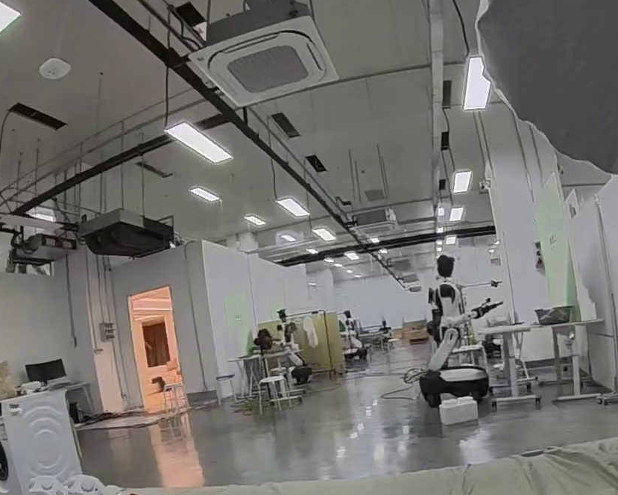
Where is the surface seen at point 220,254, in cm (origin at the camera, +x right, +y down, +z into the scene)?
(-162.6, 9.2, 781.2)

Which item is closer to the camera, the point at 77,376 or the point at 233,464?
the point at 233,464

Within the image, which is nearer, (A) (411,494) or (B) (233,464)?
(A) (411,494)

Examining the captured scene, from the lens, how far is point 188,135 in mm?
4908

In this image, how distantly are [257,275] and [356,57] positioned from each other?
421.6cm

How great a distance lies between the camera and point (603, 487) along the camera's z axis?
2.096 ft

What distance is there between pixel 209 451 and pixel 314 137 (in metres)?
6.286

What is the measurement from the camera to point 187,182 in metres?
8.434

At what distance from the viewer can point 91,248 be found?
7298 mm

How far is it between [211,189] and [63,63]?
556.0 cm

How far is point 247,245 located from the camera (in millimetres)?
8359

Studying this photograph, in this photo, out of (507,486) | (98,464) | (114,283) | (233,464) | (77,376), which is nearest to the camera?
(507,486)

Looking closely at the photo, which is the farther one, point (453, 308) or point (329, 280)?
point (329, 280)

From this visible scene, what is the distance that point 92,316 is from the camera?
24.214ft

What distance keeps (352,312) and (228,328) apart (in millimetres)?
2237

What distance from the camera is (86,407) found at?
22.376 feet

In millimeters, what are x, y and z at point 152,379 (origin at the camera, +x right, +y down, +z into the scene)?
(-3005, 2300, 7425)

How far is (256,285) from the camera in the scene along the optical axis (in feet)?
26.279

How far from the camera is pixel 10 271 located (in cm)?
671.5

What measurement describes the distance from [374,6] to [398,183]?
3.658m

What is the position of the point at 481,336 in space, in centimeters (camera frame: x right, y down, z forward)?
(184.4, 89.7, 421.9)

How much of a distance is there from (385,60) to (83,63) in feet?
14.535

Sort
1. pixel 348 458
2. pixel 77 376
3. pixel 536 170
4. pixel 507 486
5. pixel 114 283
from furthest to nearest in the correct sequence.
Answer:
pixel 114 283 → pixel 77 376 → pixel 536 170 → pixel 348 458 → pixel 507 486
